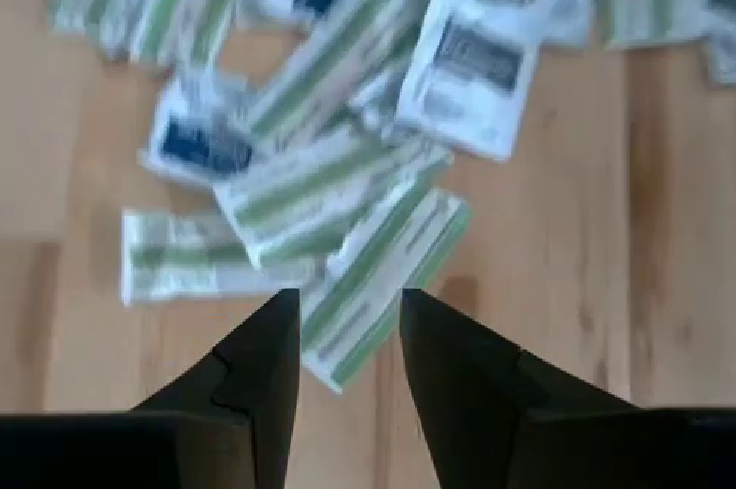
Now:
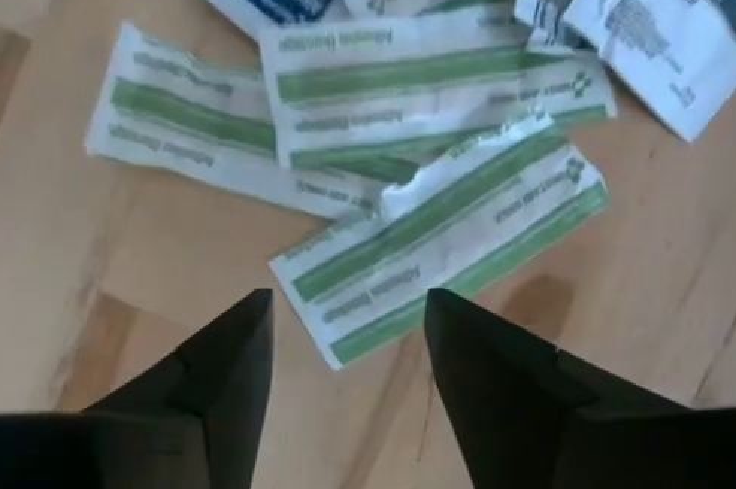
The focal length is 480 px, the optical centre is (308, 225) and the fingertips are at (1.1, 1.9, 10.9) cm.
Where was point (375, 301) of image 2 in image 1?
[349, 335]
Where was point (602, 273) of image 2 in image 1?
[488, 262]
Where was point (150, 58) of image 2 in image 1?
[147, 227]
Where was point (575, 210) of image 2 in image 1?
[454, 227]
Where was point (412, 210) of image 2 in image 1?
[350, 265]
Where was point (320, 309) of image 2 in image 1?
[315, 352]
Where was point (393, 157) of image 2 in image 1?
[325, 236]
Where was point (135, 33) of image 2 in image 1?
[132, 213]
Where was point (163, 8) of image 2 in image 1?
[143, 189]
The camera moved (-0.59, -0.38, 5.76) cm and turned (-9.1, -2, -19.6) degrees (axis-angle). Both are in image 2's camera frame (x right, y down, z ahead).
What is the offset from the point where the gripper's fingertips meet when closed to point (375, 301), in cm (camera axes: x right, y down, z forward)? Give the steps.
Same point in image 1: (349, 335)
Lens distortion: small
With the camera's turn undone = (349, 335) rotated by (9.1, 2, 19.6) degrees = (339, 268)
Shift in x = 339 - 375 = -36 px
Pixels from centre = 339 - 308 = 31 px
Depth = (focal length × move right - pixels from centre × move ahead) / shift = (480 × (-0.59) - 31 × 5.76) / (-36) = (-283.2 - 178.56) / (-36) = -461.76 / (-36) = 12.8 cm
Right of the camera = (x - centre x) × depth / focal length = (375 - 308) × 12.8 / 480 = 1.8 cm
Down from the camera = (y - centre y) × depth / focal length = (301 - 225) × 12.8 / 480 = 2.0 cm
From the fingertips = (right, down, depth) - fingertips = (1.8, 2.0, 12.8) - (1.1, 1.9, 10.9) = (0.7, 0.1, 1.9) cm
Would the fingertips close on that exact spot? no
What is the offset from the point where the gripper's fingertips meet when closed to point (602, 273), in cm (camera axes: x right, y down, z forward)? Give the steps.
Same point in image 1: (488, 262)
Lens distortion: small
With the camera's turn undone = (488, 262) rotated by (9.1, 2, 19.6) degrees = (495, 248)
Shift in x = 495 - 602 = -107 px
Pixels from centre = 495 - 308 = 187 px
Depth = (focal length × move right - pixels from centre × move ahead) / shift = (480 × (-0.59) - 187 × 5.76) / (-107) = (-283.2 - 1077.12) / (-107) = -1360.32 / (-107) = 12.7 cm
Right of the camera = (x - centre x) × depth / focal length = (602 - 308) × 12.7 / 480 = 7.8 cm
Down from the camera = (y - centre y) × depth / focal length = (273 - 225) × 12.7 / 480 = 1.3 cm
From the fingertips = (right, down, depth) - fingertips = (7.8, 1.3, 12.7) - (1.1, 1.9, 10.9) = (6.7, -0.6, 1.8) cm
Would the fingertips close on that exact spot? no
